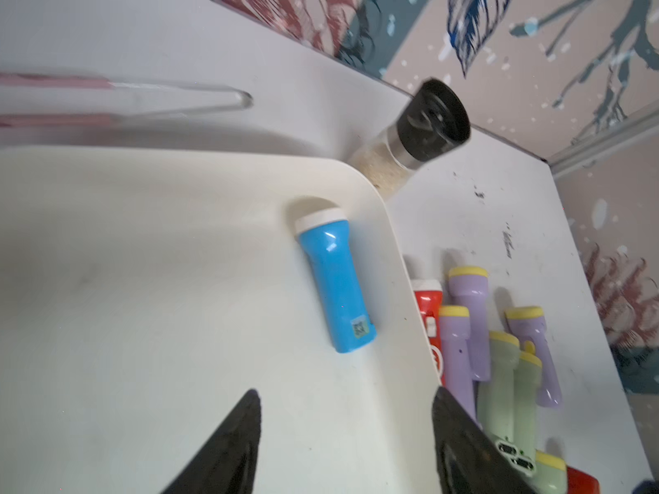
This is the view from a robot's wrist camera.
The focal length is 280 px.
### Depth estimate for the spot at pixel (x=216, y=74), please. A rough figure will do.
11 inches.

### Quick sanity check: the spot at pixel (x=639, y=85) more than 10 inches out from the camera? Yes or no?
Yes.

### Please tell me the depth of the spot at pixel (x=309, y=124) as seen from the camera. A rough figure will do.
13 inches.

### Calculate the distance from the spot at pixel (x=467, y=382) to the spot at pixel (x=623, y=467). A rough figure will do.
17 inches.

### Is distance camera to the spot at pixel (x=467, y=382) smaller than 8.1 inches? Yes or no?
No.

